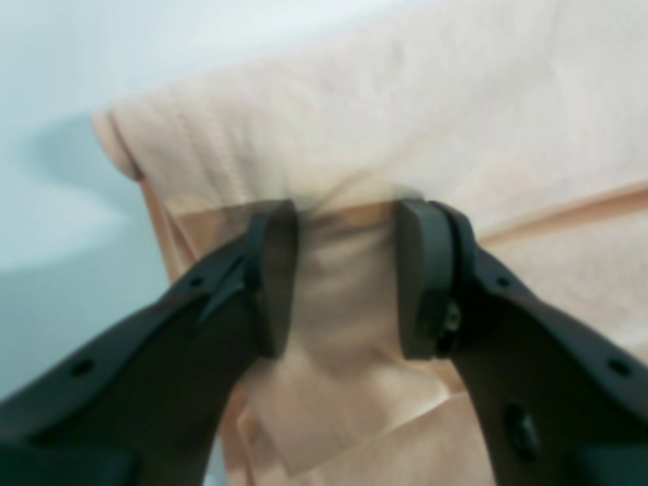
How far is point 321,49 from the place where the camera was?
4.22 inches

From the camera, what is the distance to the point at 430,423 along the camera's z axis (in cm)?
12.5

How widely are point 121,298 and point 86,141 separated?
0.051 metres

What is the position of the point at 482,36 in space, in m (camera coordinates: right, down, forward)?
(0.047, -0.061, 0.105)

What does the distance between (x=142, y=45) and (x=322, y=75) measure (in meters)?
0.053

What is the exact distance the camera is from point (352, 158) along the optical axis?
10.5 cm

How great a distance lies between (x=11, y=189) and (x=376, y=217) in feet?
0.382

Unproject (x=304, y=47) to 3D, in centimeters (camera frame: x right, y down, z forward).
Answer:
(-0.5, -5.7, 10.7)

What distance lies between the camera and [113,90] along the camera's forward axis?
115 mm

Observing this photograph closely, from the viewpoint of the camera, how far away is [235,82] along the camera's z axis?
0.108 metres

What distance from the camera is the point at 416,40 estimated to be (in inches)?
4.15

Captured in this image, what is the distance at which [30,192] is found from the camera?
0.124 m

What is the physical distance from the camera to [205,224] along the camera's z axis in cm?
10.9

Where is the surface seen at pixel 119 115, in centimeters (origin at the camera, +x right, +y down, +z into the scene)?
(-5.7, -3.6, 10.9)

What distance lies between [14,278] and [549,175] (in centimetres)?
17.8

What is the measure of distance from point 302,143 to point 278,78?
2.1 centimetres

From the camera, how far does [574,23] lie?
10.6 cm

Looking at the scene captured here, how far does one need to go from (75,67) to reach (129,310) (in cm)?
7.6
